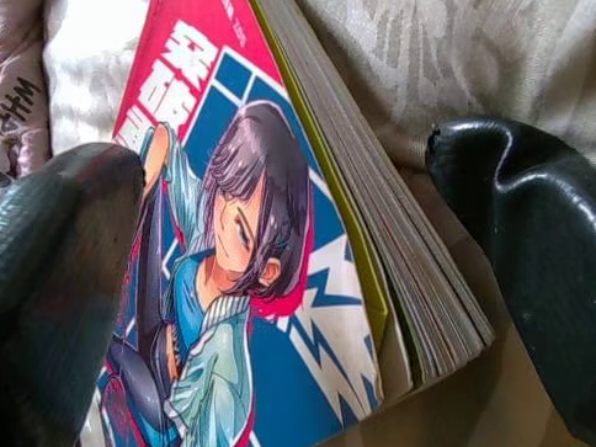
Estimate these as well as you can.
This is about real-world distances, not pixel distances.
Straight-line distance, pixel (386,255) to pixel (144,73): 13.8 cm.
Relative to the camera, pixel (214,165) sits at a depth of 14.6 cm.
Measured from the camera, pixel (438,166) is 8.6 cm away.
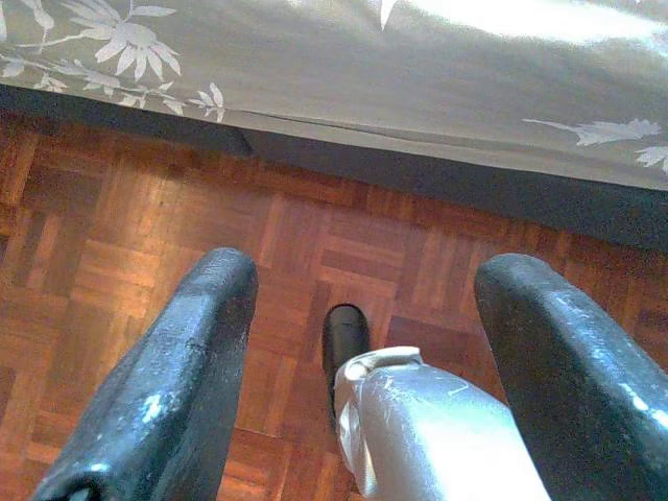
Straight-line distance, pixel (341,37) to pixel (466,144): 15.8 cm.
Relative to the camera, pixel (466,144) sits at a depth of 38.3 cm.
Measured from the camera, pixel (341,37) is 29.1 cm away.
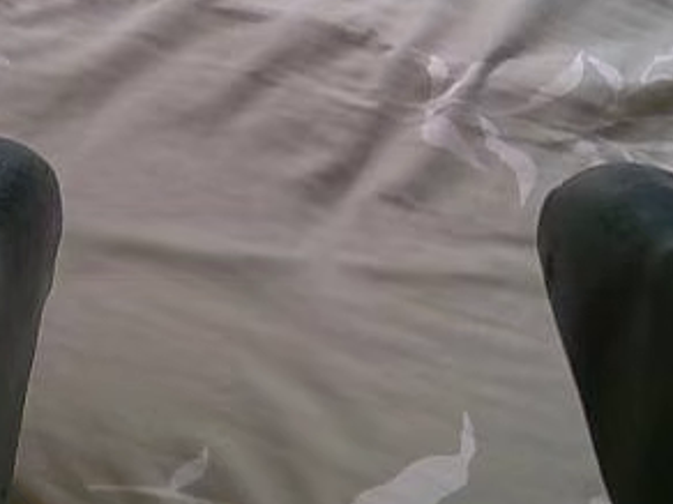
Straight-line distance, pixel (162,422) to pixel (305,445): 5.7 cm.
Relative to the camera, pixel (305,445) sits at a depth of 37.0 cm.
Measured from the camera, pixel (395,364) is 38.9 cm away.
